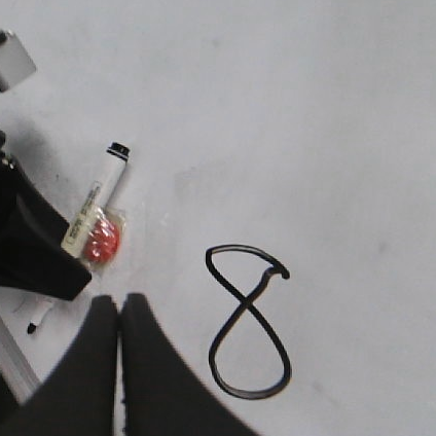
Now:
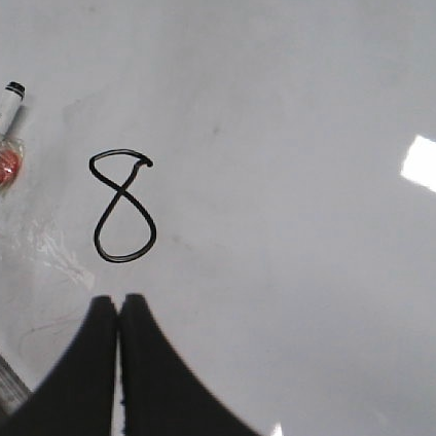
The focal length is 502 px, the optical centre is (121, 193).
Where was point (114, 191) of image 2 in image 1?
[237, 301]
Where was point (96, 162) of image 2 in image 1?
[214, 257]
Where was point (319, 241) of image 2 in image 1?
out of view
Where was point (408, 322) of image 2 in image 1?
out of view
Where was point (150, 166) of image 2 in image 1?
[286, 278]
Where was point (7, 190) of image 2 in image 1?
[105, 268]
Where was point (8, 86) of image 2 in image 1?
[111, 149]
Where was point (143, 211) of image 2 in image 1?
[274, 337]
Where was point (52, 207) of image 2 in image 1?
[159, 302]
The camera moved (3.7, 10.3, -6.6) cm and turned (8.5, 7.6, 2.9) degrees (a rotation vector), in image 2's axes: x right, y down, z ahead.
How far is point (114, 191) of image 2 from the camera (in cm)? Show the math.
Same point in image 1: (237, 301)
Lens distortion: small
Corrected for the turn = (237, 301) rotated by (-8.5, -7.6, -2.9) degrees = (179, 374)
Shift in y = 374 - 191 = 183 px
Pixels from centre = 374 - 193 = 181 px
Depth = (focal length × move down - pixels from centre × move ahead) / shift = (502 × 10.3 - 181 × (-6.6)) / 183 = (5170.6 - (-1194.6)) / 183 = 6365.2 / 183 = 34.8 cm
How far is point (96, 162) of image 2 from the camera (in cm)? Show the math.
Same point in image 1: (214, 257)
Lens distortion: small
Corrected for the turn = (214, 257) rotated by (-8.5, -7.6, -2.9) degrees = (153, 330)
Shift in y = 330 - 162 = 168 px
Pixels from centre = 330 - 193 = 137 px
Depth = (focal length × move down - pixels from centre × move ahead) / shift = (502 × 10.3 - 137 × (-6.6)) / 168 = (5170.6 - (-904.2)) / 168 = 6074.8 / 168 = 36.2 cm
